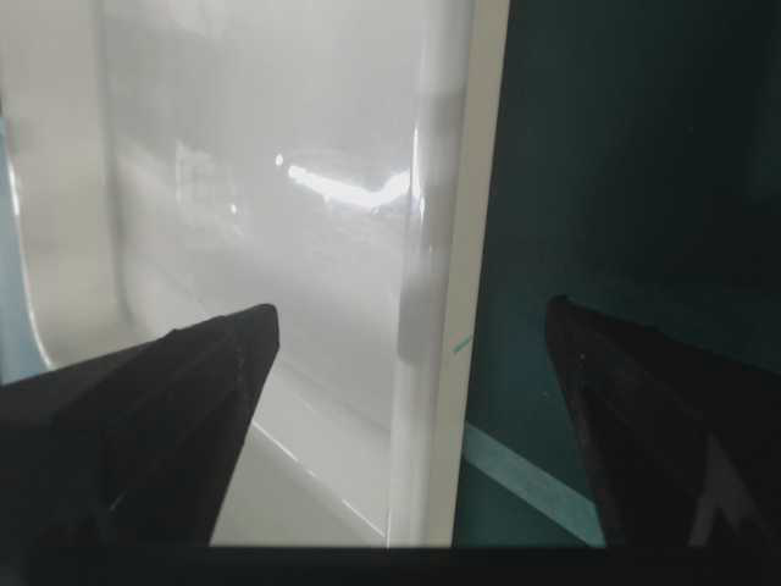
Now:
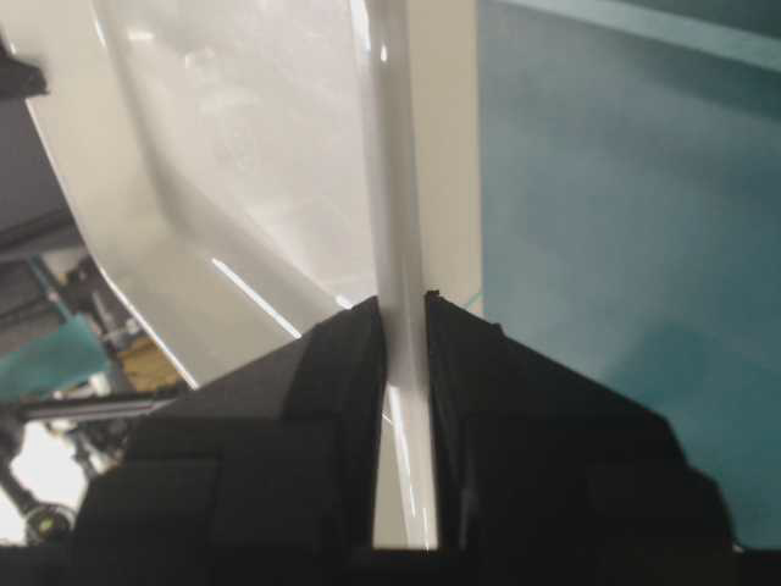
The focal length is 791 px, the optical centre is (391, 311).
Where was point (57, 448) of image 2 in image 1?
out of view
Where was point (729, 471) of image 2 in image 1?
out of view
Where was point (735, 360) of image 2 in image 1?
out of view
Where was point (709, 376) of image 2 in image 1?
out of view
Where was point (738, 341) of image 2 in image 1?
out of view
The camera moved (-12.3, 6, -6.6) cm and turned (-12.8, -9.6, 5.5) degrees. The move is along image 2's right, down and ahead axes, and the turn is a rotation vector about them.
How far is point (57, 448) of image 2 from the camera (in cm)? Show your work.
In image 1: out of view, so can't triangulate
Estimated depth ~ 431.9 cm
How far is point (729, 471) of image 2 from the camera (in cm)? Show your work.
In image 1: out of view, so can't triangulate
Estimated depth ~ 46.0 cm
